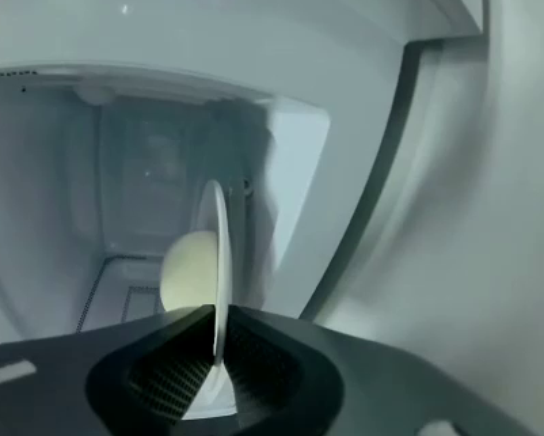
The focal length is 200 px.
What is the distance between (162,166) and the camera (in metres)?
0.29

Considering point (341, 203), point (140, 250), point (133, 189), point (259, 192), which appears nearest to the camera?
point (341, 203)

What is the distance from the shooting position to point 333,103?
0.07 meters

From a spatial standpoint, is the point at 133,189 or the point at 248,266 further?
the point at 133,189

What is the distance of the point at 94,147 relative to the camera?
22.6 cm

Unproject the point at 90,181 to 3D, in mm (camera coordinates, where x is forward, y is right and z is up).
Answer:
(236, -279, 55)

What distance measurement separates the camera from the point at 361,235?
0.11 metres

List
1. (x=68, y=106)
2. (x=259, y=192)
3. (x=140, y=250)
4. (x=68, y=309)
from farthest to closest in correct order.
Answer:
1. (x=140, y=250)
2. (x=68, y=309)
3. (x=68, y=106)
4. (x=259, y=192)

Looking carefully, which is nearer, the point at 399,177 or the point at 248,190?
the point at 399,177

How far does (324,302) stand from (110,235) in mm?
368

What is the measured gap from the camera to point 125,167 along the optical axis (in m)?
0.27

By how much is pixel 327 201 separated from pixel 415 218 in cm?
4.2

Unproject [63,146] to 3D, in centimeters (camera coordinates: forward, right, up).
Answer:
(16.3, -25.5, 8.9)

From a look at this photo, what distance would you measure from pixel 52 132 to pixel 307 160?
0.27 meters

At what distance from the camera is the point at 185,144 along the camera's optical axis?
0.29 meters

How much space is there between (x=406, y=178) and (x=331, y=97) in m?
0.06

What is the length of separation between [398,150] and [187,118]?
280 mm

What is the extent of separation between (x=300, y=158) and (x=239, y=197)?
57 mm

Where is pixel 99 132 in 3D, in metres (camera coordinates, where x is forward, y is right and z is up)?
(0.225, -0.256, 0.131)

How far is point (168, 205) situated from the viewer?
0.32 metres

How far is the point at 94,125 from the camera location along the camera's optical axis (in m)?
0.21

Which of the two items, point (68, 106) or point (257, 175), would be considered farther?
point (68, 106)

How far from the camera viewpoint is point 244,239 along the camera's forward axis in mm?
134
